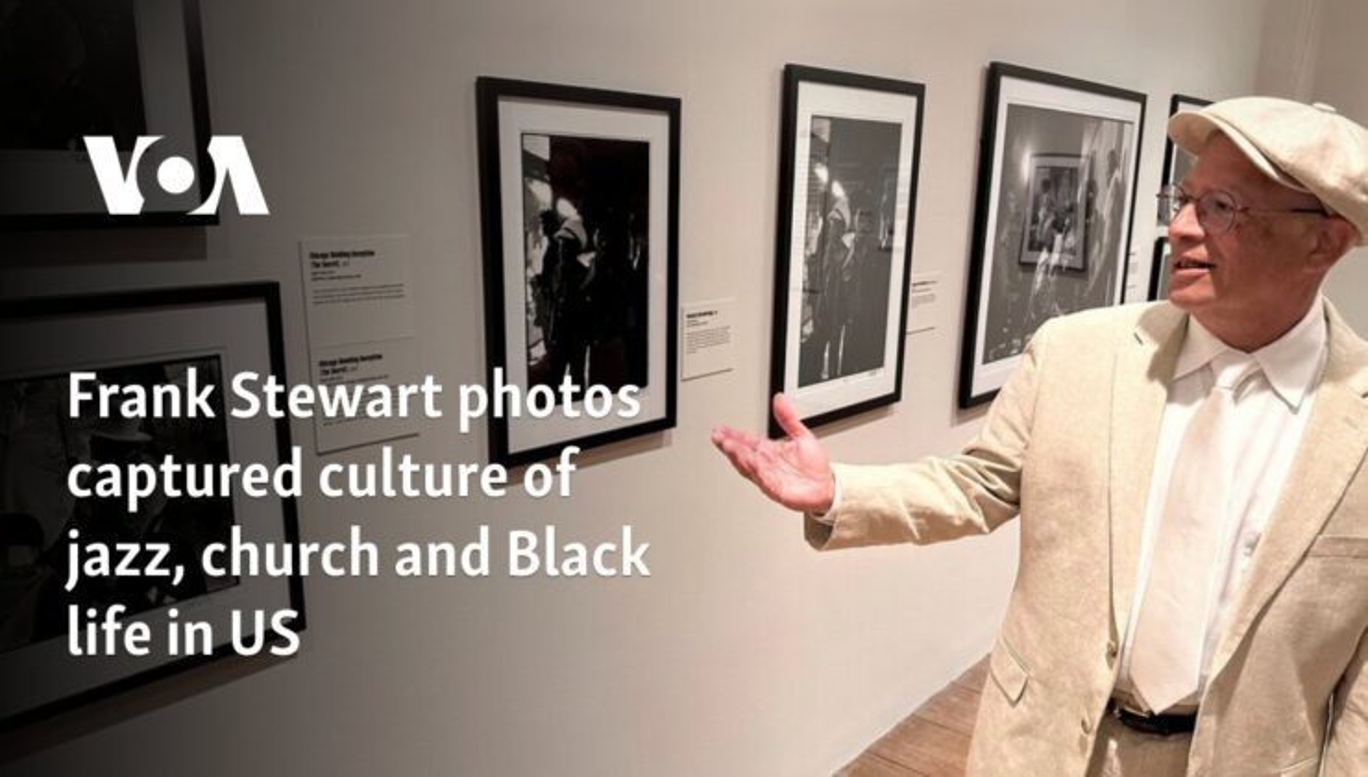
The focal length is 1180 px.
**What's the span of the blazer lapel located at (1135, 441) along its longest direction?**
0.41m.

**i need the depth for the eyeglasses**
1.37m.

